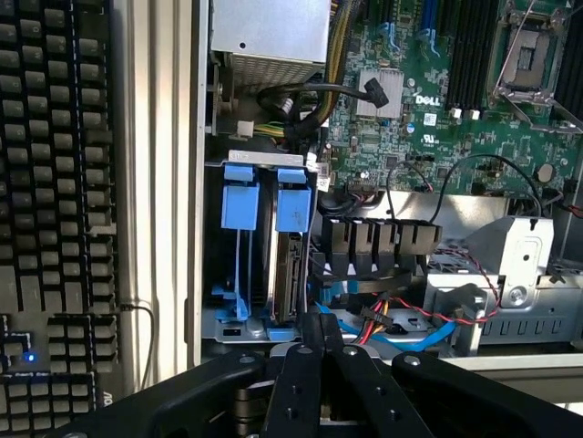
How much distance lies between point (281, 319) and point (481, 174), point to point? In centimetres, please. It comes to 28.6 centimetres.
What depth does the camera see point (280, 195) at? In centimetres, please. Somewhere near 21.7 centimetres.
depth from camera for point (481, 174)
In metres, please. That's 0.390 metres.
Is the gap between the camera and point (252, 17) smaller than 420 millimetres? Yes.
